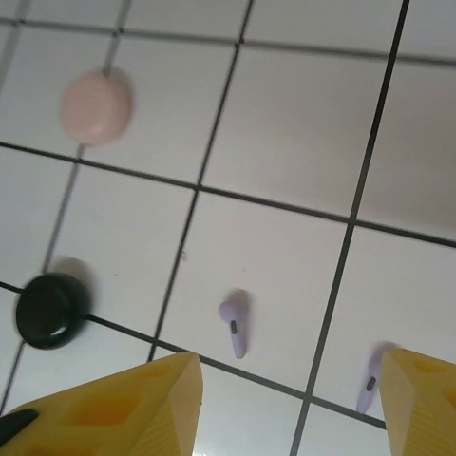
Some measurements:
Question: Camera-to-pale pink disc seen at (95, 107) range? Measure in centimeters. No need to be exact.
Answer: 25 cm

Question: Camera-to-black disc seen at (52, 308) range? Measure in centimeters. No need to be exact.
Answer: 24 cm

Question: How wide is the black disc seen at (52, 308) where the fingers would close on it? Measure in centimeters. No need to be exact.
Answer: 5 cm

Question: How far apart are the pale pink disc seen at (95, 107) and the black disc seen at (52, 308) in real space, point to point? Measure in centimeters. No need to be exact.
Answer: 13 cm

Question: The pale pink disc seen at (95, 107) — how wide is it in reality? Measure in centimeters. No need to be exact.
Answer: 5 cm

